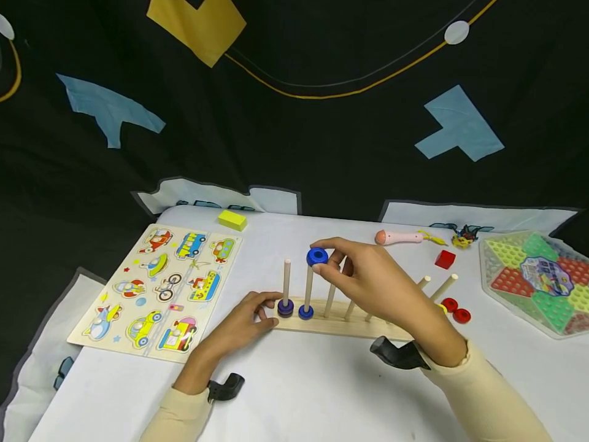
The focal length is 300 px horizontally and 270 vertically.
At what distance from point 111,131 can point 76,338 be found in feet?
1.30

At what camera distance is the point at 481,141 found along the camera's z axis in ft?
1.58

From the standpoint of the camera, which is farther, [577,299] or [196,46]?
[577,299]

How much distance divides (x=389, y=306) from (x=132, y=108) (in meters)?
0.51

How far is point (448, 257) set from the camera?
2.083 ft

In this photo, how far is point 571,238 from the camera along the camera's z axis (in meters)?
0.67

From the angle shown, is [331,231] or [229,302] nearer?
[229,302]

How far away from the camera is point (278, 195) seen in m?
0.69

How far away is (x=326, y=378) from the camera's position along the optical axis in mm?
496

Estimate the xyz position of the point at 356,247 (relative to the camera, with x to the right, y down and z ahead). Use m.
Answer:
(0.072, 0.034, 0.340)

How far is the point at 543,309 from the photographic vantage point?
0.57 m

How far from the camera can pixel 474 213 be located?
2.190 ft

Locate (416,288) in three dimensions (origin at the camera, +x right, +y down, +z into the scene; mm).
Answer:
(131, 81, 313)

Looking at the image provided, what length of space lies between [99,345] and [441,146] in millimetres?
698

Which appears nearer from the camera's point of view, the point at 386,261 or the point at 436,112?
the point at 386,261

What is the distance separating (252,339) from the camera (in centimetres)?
49.2

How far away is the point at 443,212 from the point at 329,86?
436mm

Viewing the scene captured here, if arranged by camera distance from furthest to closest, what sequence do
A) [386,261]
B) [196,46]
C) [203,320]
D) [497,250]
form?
1. [497,250]
2. [203,320]
3. [196,46]
4. [386,261]

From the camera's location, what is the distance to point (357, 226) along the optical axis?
2.363ft

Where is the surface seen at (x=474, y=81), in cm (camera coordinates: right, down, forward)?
(26.9, -23.3, 43.3)

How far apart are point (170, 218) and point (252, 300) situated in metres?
0.34

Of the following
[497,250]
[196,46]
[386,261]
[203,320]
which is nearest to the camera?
[386,261]

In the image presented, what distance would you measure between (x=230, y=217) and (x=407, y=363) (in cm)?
49.4
